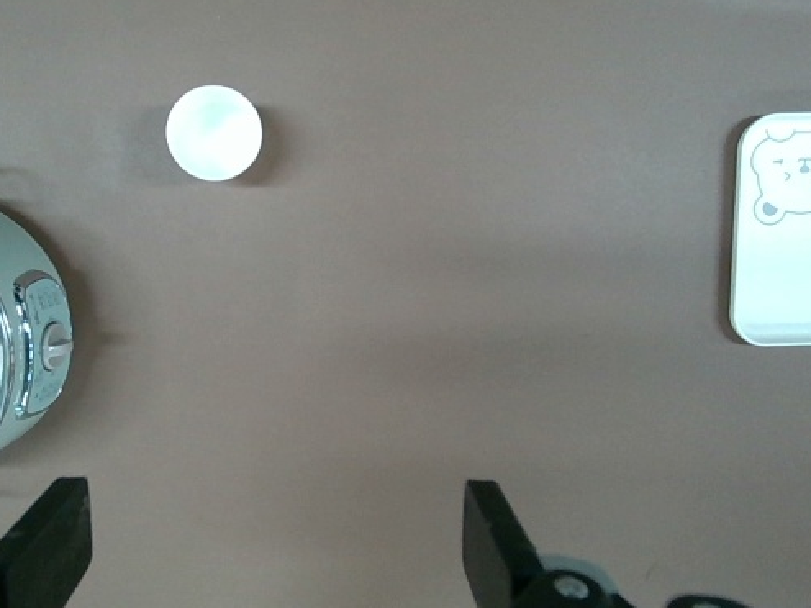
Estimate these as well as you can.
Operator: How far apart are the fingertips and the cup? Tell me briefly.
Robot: Looks like 41.5 cm.
